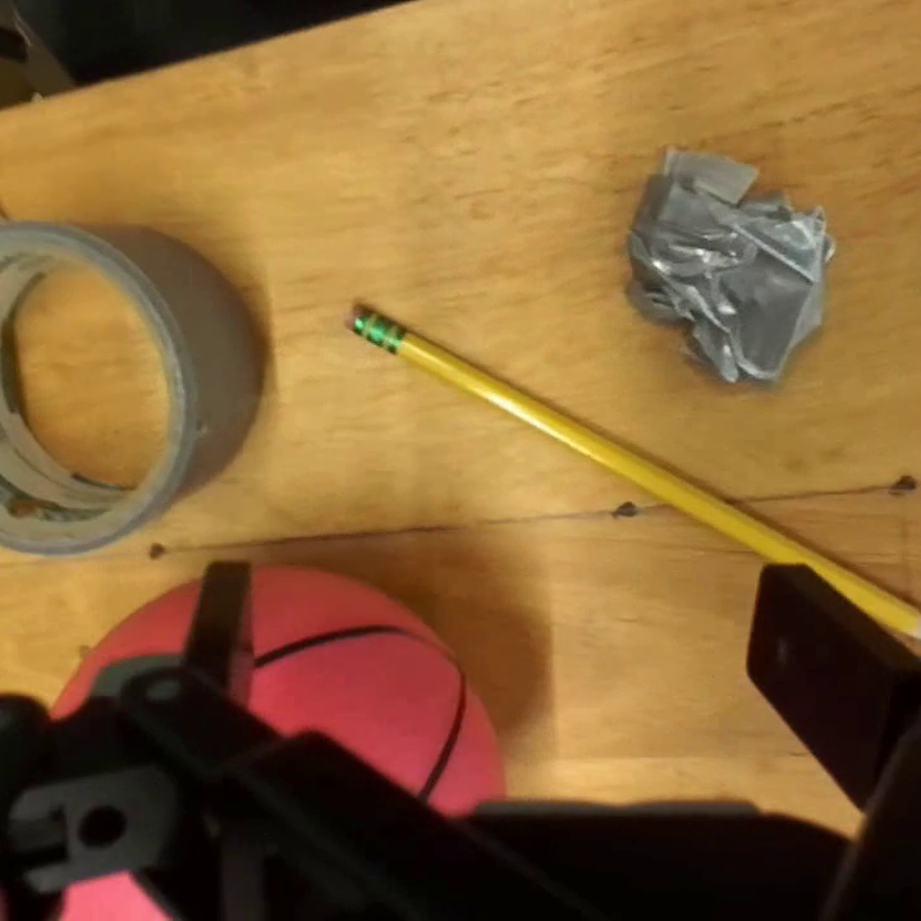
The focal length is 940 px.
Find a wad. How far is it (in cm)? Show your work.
Position in the image: (734, 269)
Endpoints: (637, 209), (818, 325)
Apparent span = √((818 - 637)² + (325 - 209)²) = 215 px
Real span ≈ 5.1 cm
Distance from the camera = focal length · real span / apparent span = 940 · 5.1 / 215 = 22.3 cm
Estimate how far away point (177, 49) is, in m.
1.144
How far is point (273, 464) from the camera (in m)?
0.285
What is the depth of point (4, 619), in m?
0.323
